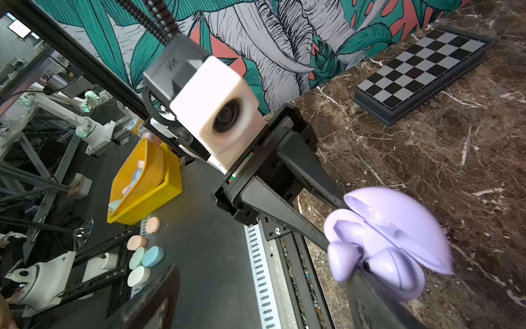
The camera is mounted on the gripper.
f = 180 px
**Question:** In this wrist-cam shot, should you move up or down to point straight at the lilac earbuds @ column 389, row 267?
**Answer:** up

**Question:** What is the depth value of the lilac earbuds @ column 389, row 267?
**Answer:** 8.1 centimetres

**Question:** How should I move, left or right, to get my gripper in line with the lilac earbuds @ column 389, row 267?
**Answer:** right

